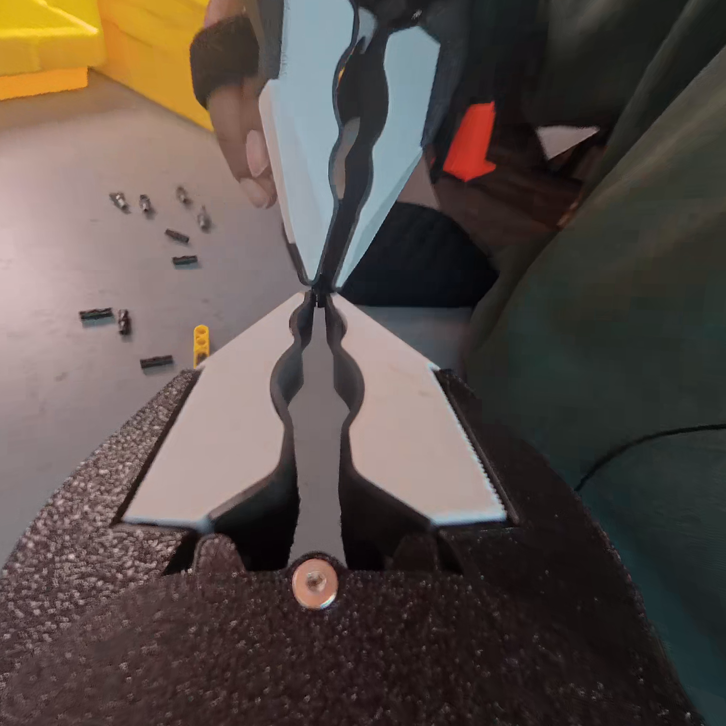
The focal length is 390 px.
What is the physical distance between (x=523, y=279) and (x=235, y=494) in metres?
0.245

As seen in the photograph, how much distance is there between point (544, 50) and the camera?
11.89 inches

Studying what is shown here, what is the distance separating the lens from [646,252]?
0.634 feet

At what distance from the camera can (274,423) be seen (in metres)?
0.081

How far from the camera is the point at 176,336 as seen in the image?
0.213 metres

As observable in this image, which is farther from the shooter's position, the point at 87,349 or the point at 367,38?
the point at 87,349

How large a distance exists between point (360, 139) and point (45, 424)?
0.593ft

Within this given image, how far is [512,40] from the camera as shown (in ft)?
0.964

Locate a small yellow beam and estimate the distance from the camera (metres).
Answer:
(201, 342), 0.210 metres

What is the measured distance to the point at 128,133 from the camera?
0.316 m

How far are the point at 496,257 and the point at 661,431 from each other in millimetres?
251

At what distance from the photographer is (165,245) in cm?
25.2

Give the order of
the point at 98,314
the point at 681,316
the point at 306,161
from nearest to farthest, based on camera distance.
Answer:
the point at 306,161
the point at 681,316
the point at 98,314

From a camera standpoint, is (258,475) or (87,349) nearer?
(258,475)

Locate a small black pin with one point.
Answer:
[318, 297]

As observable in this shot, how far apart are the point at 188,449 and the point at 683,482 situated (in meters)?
0.176

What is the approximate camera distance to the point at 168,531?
61 mm

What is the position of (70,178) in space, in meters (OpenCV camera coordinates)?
(-0.217, -0.136, 0.258)

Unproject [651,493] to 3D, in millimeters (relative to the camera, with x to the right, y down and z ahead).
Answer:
(110, 50, 168)
